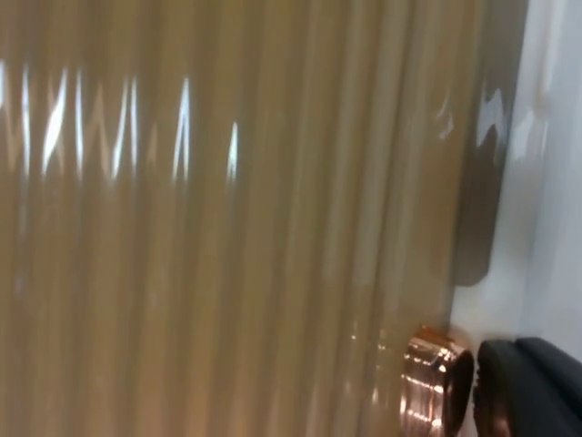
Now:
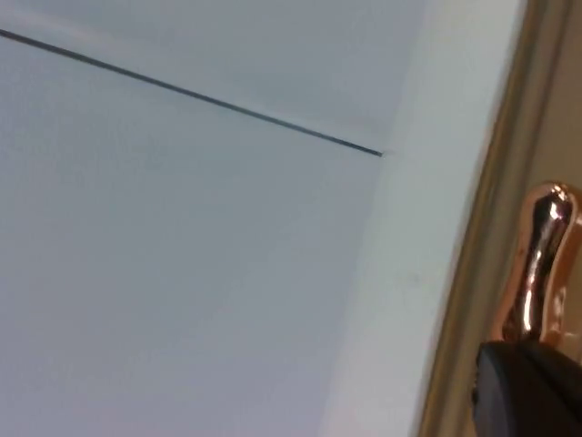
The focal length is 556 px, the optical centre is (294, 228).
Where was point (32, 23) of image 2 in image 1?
out of view
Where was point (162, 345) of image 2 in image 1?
out of view
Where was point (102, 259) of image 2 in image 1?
out of view
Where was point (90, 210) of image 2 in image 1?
out of view
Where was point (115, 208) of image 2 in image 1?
out of view
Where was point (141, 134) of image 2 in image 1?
out of view
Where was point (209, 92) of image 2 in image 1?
out of view
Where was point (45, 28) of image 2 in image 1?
out of view
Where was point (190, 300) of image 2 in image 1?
out of view
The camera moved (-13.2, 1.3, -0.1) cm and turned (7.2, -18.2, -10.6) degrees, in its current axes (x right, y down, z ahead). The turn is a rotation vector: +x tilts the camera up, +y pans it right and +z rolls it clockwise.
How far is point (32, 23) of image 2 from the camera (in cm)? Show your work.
Same point in image 1: out of view, so can't triangulate
Depth by eye: about 33.9 cm
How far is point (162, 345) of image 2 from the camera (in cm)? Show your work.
Same point in image 1: out of view, so can't triangulate
Depth by eye: about 43.2 cm
